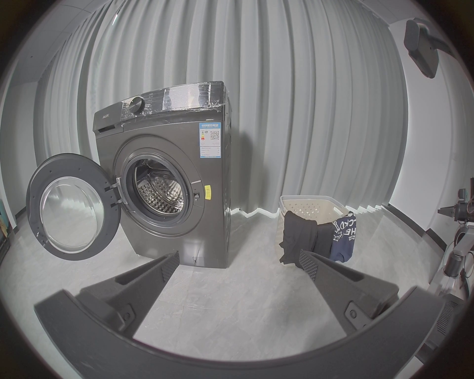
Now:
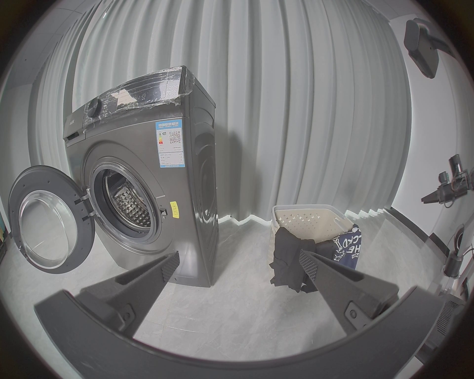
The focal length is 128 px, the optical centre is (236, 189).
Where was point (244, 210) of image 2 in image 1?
[252, 203]
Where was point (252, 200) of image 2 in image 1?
[259, 194]
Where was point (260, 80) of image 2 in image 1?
[268, 87]
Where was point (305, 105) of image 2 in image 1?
[308, 109]
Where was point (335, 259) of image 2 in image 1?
[335, 240]
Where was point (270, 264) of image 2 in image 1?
[280, 244]
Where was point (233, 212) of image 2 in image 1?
[242, 205]
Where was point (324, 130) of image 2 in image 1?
[324, 132]
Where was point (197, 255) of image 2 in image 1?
[219, 236]
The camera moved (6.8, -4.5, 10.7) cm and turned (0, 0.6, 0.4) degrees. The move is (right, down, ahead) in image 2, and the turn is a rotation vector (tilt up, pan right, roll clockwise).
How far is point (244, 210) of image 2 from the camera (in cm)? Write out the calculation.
In image 1: (252, 203)
Lens distortion: small
Corrected for the turn = (252, 203) rotated by (0, -0.6, -0.4) degrees = (251, 203)
Shift in x = 251 − 244 = 7 px, too small to triangulate
Estimated depth ≈ 101.9 cm
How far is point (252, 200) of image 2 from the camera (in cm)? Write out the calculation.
In image 1: (259, 194)
Lens distortion: small
Corrected for the turn = (259, 194) rotated by (0, -0.6, -0.4) degrees = (258, 194)
Shift in x = 258 − 252 = 6 px, too small to triangulate
Estimated depth ≈ 103.6 cm
